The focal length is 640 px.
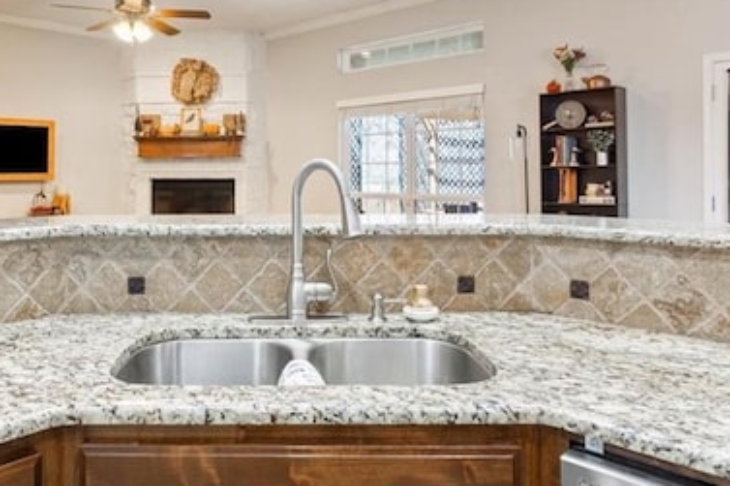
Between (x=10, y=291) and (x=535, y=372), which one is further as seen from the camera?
(x=10, y=291)

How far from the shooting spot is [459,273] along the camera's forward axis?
6.09 ft

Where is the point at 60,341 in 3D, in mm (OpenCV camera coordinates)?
(-710, 230, 1462)

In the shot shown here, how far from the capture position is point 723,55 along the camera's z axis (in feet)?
14.2

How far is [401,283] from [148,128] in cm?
546

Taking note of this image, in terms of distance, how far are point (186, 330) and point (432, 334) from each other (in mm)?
617

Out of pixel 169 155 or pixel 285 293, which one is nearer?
pixel 285 293

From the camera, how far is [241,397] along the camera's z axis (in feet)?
3.74

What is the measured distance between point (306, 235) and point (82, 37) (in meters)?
5.94

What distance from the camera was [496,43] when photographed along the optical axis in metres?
5.37

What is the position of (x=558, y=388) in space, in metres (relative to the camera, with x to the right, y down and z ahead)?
(0.34, 0.26, 1.24)

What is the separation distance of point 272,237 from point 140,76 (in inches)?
219

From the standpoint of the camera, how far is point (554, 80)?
5.05 m

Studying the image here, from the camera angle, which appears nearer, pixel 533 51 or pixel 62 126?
pixel 533 51

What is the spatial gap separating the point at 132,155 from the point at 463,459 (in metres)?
6.37

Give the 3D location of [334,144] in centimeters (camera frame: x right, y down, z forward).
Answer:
(-33, -102, 654)

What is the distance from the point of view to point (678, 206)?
15.2 feet

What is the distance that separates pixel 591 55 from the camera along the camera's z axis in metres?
4.91

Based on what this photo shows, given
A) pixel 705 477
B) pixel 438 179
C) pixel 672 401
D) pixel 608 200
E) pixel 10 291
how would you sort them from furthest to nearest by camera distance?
pixel 438 179
pixel 608 200
pixel 10 291
pixel 672 401
pixel 705 477

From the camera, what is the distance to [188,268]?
5.82ft

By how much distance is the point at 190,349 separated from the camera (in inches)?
63.9

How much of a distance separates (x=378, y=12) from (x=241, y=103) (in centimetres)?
176

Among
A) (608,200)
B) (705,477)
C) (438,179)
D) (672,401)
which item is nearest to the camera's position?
(705,477)
